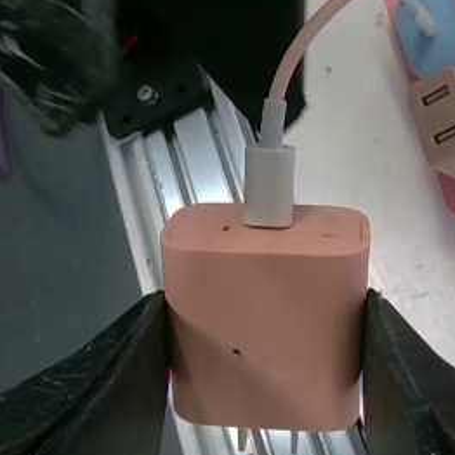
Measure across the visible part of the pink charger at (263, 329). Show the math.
Actual size ≈ 4.2 cm
Endpoints: (262, 428), (266, 229)
Size in the image = √((266 − 262)² + (428 − 229)²) = 199 px
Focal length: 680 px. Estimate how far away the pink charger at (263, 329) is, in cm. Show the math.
Depth = focal length × actual size ÷ size in the image = 680 × 4.2 ÷ 199 = 14.4 cm
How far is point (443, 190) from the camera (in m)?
0.32
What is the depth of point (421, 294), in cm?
34.2
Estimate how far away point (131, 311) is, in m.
0.13
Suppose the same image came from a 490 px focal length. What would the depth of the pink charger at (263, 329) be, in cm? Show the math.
Depth = focal length × actual size ÷ size in the image = 490 × 4.2 ÷ 199 = 10.3 cm
